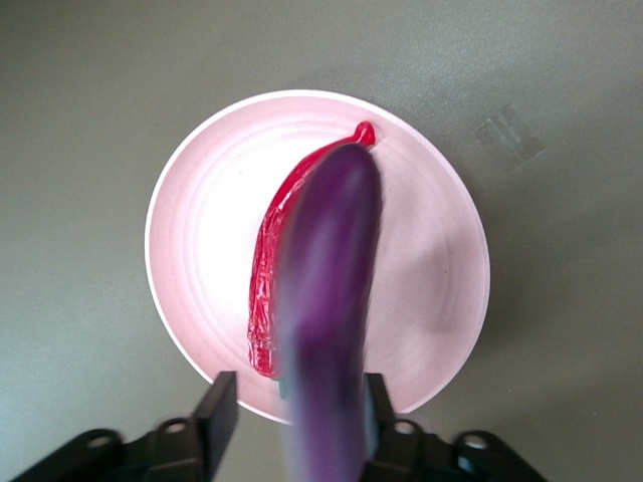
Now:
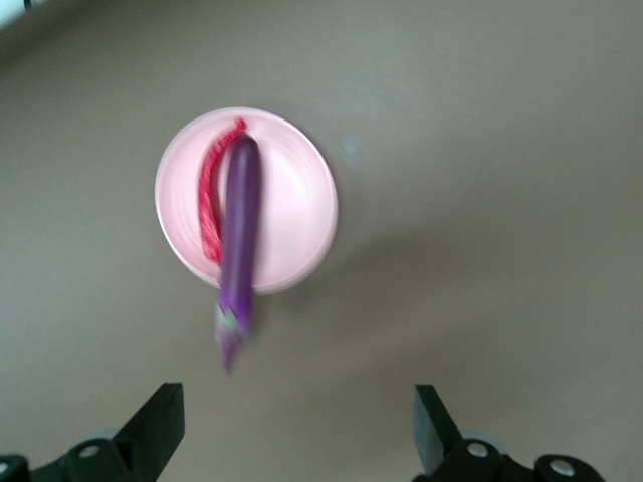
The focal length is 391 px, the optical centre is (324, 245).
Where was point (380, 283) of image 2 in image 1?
[590, 404]
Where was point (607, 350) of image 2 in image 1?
out of view
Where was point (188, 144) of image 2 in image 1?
[189, 174]
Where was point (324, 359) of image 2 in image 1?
out of view
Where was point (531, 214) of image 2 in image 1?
out of view
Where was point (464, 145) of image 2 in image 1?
out of view
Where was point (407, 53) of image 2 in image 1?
out of view
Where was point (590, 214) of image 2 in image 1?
out of view
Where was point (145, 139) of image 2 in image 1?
[126, 174]
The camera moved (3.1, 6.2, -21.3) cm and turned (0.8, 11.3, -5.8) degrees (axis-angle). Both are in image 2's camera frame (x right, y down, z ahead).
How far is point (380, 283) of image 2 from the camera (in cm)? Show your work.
Match in image 1: (590, 404)
Lens distortion: small
Without the rotation = (590, 404) rotated by (-0.8, -11.3, 5.8) degrees = (475, 414)
Parallax in y = 414 - 283 = 131 px
Pixels from centre = 414 - 245 = 169 px
Depth = (focal length * move down - pixels from centre * move ahead) / parallax = (391 * 6.2 - 169 * (-21.3)) / 131 = (2424.2 - (-3599.7)) / 131 = 6023.9 / 131 = 46.0 cm
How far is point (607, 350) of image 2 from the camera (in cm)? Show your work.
Match in image 1: out of view, so can't triangulate
Depth ~ 45.2 cm
